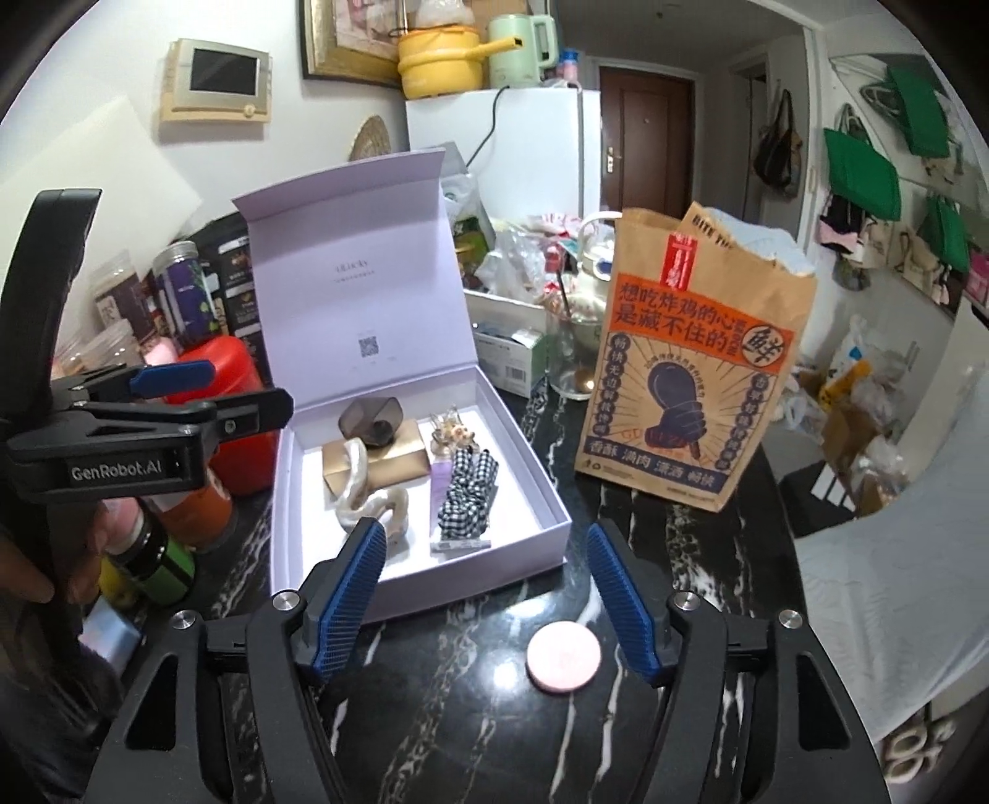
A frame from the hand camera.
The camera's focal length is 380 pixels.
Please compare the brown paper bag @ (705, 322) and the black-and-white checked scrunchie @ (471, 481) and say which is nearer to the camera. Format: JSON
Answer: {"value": "brown paper bag"}
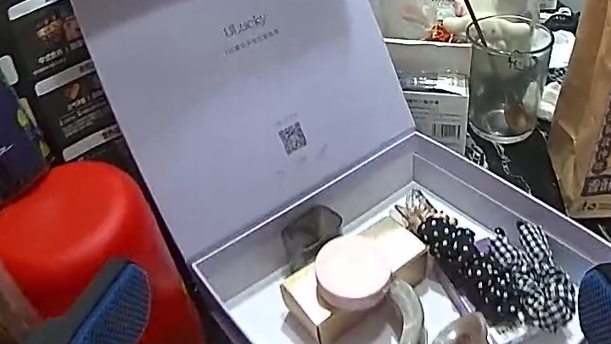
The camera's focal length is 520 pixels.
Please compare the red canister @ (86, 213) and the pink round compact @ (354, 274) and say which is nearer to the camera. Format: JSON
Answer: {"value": "red canister"}
